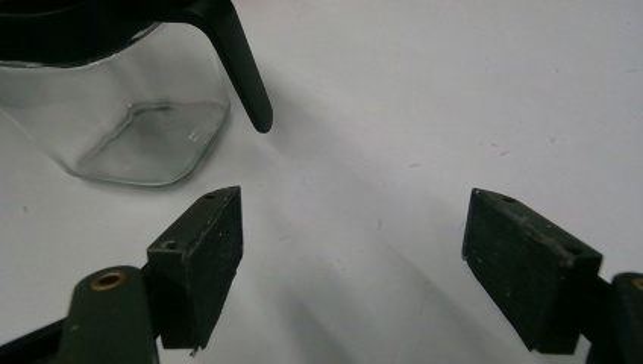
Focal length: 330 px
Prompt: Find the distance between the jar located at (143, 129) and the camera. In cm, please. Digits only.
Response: 18.2

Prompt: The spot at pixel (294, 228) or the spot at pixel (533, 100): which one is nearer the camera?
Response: spot at pixel (294, 228)

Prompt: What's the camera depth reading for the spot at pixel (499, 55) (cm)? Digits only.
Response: 20.5

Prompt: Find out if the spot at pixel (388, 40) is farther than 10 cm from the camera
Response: Yes.

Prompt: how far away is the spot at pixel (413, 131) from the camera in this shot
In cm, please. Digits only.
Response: 16.8

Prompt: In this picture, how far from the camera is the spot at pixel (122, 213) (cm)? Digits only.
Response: 14.8

